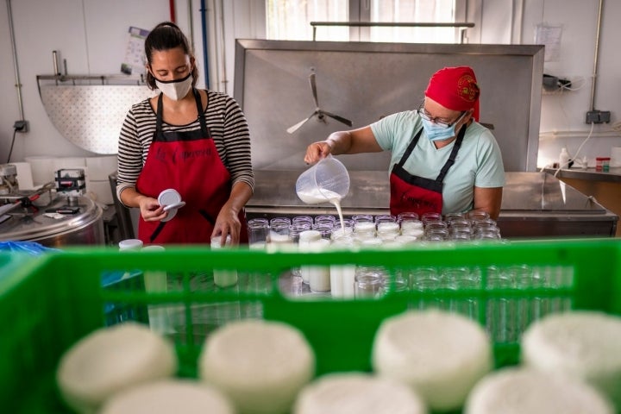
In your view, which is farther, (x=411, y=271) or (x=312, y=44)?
(x=312, y=44)

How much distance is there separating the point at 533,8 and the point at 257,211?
266 centimetres

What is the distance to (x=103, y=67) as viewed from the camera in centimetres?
399

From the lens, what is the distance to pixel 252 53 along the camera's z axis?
3.73m

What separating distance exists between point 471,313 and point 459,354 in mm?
677

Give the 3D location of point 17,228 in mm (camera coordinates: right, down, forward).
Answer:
(-1273, 96, 2275)

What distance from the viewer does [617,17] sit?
388 cm

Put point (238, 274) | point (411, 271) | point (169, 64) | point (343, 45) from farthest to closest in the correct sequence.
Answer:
point (343, 45), point (169, 64), point (238, 274), point (411, 271)

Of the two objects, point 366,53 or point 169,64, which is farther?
point 366,53

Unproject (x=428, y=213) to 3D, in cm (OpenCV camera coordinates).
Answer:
(43, 2, 192)

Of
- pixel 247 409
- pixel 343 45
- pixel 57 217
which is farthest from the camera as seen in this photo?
pixel 343 45

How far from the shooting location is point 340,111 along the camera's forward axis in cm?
375

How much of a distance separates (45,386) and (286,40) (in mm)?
3511

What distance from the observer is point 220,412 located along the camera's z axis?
0.49m

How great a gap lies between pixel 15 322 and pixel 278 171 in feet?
9.73

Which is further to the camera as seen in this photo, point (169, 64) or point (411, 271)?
point (169, 64)

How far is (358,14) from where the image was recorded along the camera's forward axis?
13.0 ft

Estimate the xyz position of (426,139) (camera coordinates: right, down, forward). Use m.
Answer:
(0.48, -0.28, 2.16)

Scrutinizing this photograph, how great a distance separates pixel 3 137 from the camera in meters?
4.08

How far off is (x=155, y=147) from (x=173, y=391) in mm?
1662

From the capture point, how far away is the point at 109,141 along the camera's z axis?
4.05 m

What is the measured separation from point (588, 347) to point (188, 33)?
3881 mm

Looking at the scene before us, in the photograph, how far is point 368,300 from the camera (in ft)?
2.22
